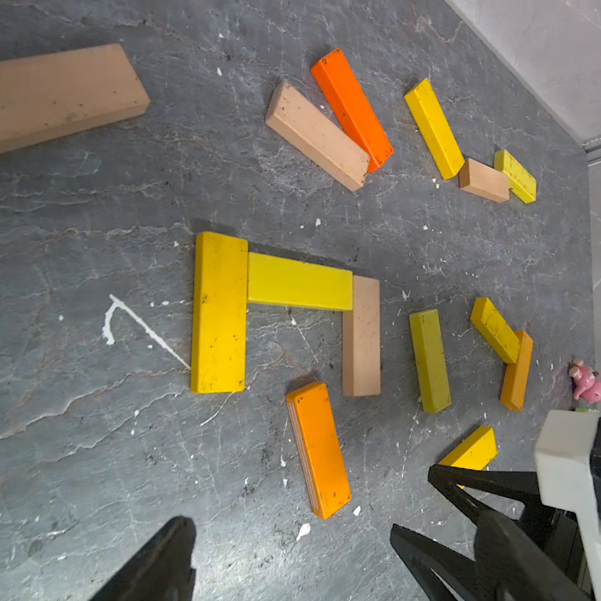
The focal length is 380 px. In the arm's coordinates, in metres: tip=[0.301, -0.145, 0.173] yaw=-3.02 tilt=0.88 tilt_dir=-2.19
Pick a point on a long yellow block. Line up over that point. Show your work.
Long yellow block: pixel (219, 339)
Going straight down, the gripper lands at: (160, 453)
Offset right in the image ≈ 0.026 m
Offset up in the image ≈ 0.060 m
Image right, in the arm's axes = (cos(yaw), sin(yaw)) = (cos(-3.02), sin(-3.02)) = (-0.993, -0.121)
Image up, in the arm's axes = (-sin(yaw), cos(yaw)) = (0.121, -0.993)
Move = offset right * image right + offset up * image up = 0.026 * (-0.993, -0.121) + 0.060 * (0.121, -0.993) = (-0.019, -0.063) m
Target = tip + move = (0.301, -0.145) + (-0.019, -0.063) = (0.282, -0.208) m
Length of the move = sqrt((-0.019)^2 + (-0.063)^2) = 0.066 m
Lined up already (within 0.02 m)? 0.066 >= 0.02, so no
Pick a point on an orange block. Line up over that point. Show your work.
Orange block: pixel (332, 72)
Going straight down, the gripper lands at: (160, 453)
Offset right in the image ≈ 0.107 m
Offset up in the image ≈ 0.262 m
Image right, in the arm's axes = (cos(yaw), sin(yaw)) = (cos(-3.02), sin(-3.02)) = (-0.993, -0.121)
Image up, in the arm's axes = (-sin(yaw), cos(yaw)) = (0.121, -0.993)
Move = offset right * image right + offset up * image up = 0.107 * (-0.993, -0.121) + 0.262 * (0.121, -0.993) = (-0.075, -0.273) m
Target = tip + move = (0.301, -0.145) + (-0.075, -0.273) = (0.226, -0.418) m
Length of the move = sqrt((-0.075)^2 + (-0.273)^2) = 0.283 m
Lined up already (within 0.02 m)? 0.283 >= 0.02, so no
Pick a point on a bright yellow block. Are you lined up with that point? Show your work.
Bright yellow block: pixel (423, 103)
Going straight down, the gripper lands at: (160, 453)
Offset right in the image ≈ 0.219 m
Offset up in the image ≈ 0.289 m
Image right, in the arm's axes = (cos(yaw), sin(yaw)) = (cos(-3.02), sin(-3.02)) = (-0.993, -0.121)
Image up, in the arm's axes = (-sin(yaw), cos(yaw)) = (0.121, -0.993)
Move = offset right * image right + offset up * image up = 0.219 * (-0.993, -0.121) + 0.289 * (0.121, -0.993) = (-0.182, -0.313) m
Target = tip + move = (0.301, -0.145) + (-0.182, -0.313) = (0.119, -0.458) m
Length of the move = sqrt((-0.182)^2 + (-0.313)^2) = 0.362 m
Lined up (within 0.02 m)? 0.362 >= 0.02, so no
